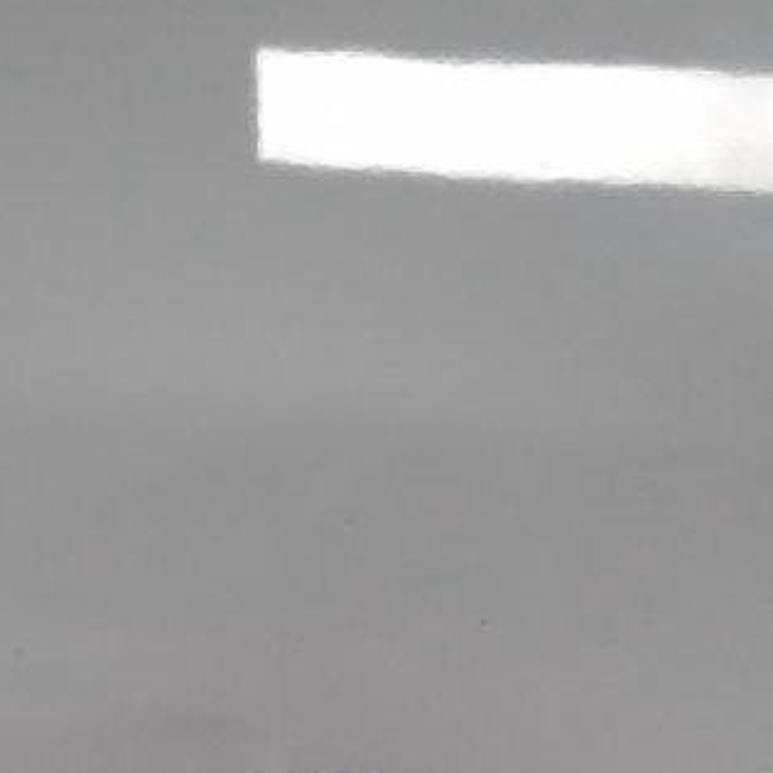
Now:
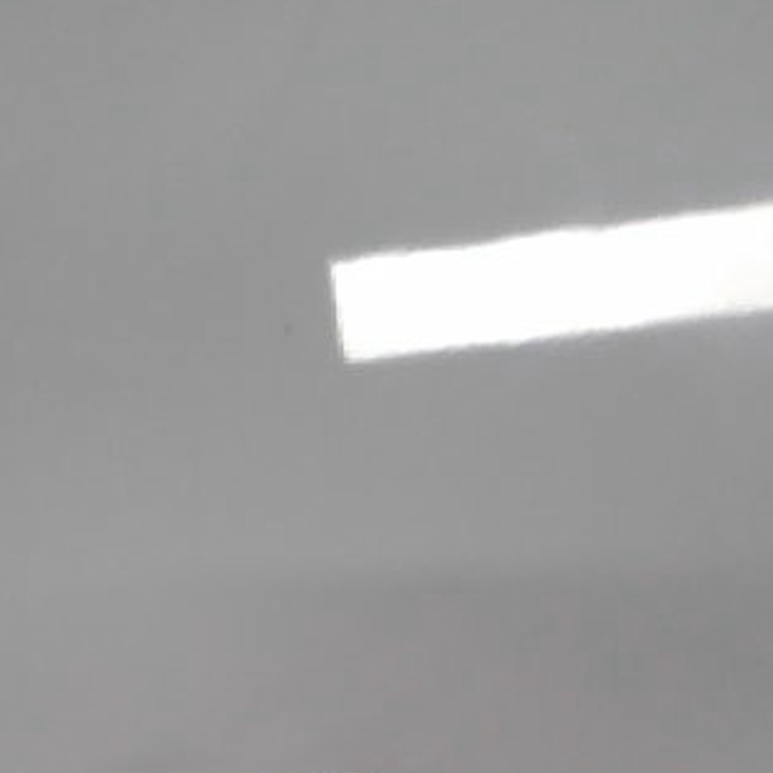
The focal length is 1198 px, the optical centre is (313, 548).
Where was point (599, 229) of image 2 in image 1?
out of view
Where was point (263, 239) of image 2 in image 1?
out of view
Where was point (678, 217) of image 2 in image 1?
out of view
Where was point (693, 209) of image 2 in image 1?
out of view
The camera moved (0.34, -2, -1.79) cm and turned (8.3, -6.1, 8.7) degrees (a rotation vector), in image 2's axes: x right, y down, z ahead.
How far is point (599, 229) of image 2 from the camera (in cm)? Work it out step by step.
Match in image 1: out of view, so can't triangulate
Depth by eye ≈ 19.2 cm
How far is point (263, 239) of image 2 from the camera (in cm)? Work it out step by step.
Match in image 1: out of view, so can't triangulate
Depth by eye ≈ 20.4 cm
